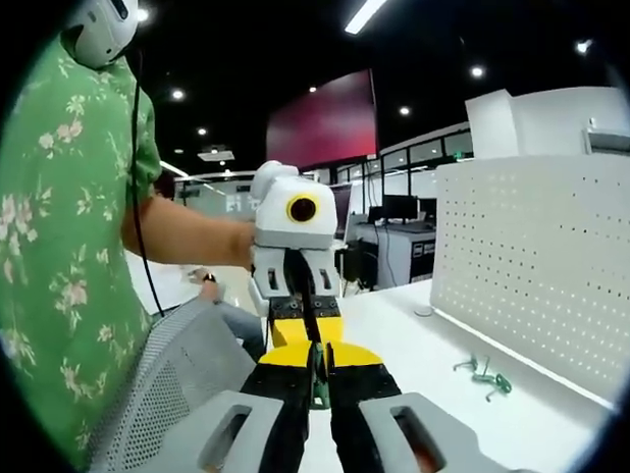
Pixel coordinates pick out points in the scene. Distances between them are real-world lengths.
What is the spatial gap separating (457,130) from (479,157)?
1.30 meters

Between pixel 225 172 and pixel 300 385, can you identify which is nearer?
pixel 300 385

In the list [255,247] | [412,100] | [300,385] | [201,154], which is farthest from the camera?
[201,154]

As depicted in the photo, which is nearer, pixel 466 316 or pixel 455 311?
pixel 466 316

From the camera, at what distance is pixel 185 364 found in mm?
171

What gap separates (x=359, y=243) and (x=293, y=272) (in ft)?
8.54

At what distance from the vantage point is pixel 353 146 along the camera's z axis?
659mm

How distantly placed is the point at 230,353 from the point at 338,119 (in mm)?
746

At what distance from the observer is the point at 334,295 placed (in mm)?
168

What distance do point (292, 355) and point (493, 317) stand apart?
0.44 metres

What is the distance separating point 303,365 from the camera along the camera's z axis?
0.08 m

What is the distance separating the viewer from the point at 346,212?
2.623ft

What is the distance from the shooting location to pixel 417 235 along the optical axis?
209.6 centimetres

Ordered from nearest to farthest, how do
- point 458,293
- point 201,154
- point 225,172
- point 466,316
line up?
point 466,316, point 458,293, point 201,154, point 225,172

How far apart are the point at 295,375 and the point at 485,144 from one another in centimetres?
302.5

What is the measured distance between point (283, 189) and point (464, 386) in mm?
380

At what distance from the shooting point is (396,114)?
3.52m

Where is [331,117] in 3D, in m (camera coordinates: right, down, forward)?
(0.059, -0.436, 0.703)

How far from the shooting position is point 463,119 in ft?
8.64

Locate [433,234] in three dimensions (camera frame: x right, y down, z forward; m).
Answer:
(1.331, -0.024, 2.161)

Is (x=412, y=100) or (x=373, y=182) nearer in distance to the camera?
(x=412, y=100)

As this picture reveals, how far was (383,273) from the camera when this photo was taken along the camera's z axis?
253.3 cm

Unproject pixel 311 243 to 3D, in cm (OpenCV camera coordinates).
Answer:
(-0.3, 0.6, 20.5)
